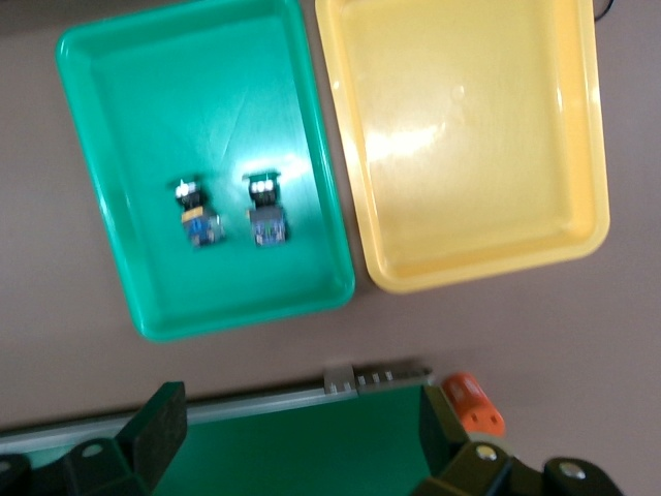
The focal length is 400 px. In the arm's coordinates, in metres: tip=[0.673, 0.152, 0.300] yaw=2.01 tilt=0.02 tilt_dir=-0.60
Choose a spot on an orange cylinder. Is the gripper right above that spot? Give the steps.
Orange cylinder: at (478, 415)
Where the gripper would land: (325, 269)
Gap right in the image ≈ 0.157 m
Gap up in the image ≈ -0.142 m
Image right, in the arm's axes = (cos(yaw), sin(yaw)) = (cos(2.01), sin(2.01)) = (-0.425, 0.905)
Image up, in the arm's axes = (-sin(yaw), cos(yaw)) = (-0.905, -0.425)
Move = gap right × image right + gap up × image up = 0.157 × (-0.425, 0.905) + (-0.142) × (-0.905, -0.425) = (0.062, 0.202) m
Target = tip + move = (0.673, 0.152) + (0.062, 0.202) = (0.735, 0.354) m
Length of the move = √(0.062² + 0.202²) = 0.211 m
Lined up (within 0.02 m)? 0.211 ≥ 0.02, so no
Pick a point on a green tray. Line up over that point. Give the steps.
Green tray: at (198, 88)
Where the gripper would land: (325, 269)
Gap right in the image ≈ -0.134 m
Gap up in the image ≈ 0.200 m
Image right, in the arm's axes = (cos(yaw), sin(yaw)) = (cos(2.01), sin(2.01)) = (-0.425, 0.905)
Image up, in the arm's axes = (-sin(yaw), cos(yaw)) = (-0.905, -0.425)
Move = gap right × image right + gap up × image up = -0.134 × (-0.425, 0.905) + 0.200 × (-0.905, -0.425) = (-0.124, -0.206) m
Target = tip + move = (0.673, 0.152) + (-0.124, -0.206) = (0.549, -0.054) m
Length of the move = √((-0.124)² + (-0.206)²) = 0.240 m
Lined up to begin with (within 0.02 m)? 0.240 ≥ 0.02, so no
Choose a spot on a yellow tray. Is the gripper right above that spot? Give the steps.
Yellow tray: at (467, 98)
Where the gripper would land: (325, 269)
Gap right in the image ≈ 0.156 m
Gap up in the image ≈ 0.185 m
Image right, in the arm's axes = (cos(yaw), sin(yaw)) = (cos(2.01), sin(2.01)) = (-0.425, 0.905)
Image up, in the arm's axes = (-sin(yaw), cos(yaw)) = (-0.905, -0.425)
Move = gap right × image right + gap up × image up = 0.156 × (-0.425, 0.905) + 0.185 × (-0.905, -0.425) = (-0.234, 0.063) m
Target = tip + move = (0.673, 0.152) + (-0.234, 0.063) = (0.439, 0.215) m
Length of the move = √((-0.234)² + 0.063²) = 0.242 m
Lined up (within 0.02 m)? 0.242 ≥ 0.02, so no
